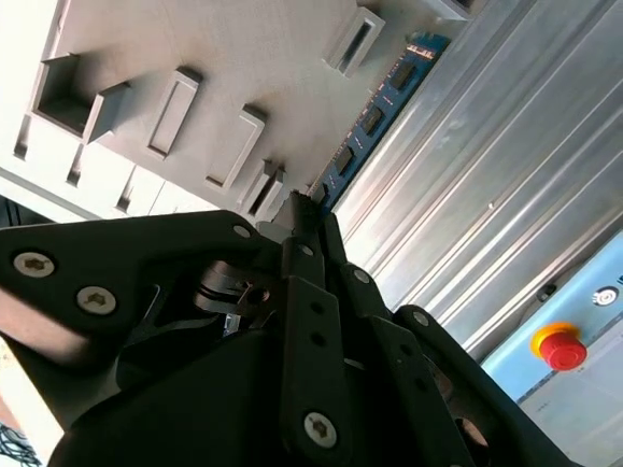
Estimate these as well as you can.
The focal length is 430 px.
Input: Quick check: width of the red stop button? In millimetres, please. Leave out the unit.
Output: 34
Input: I'm trying to tell which is farther from the camera, the ram or the red stop button.
Output: red stop button
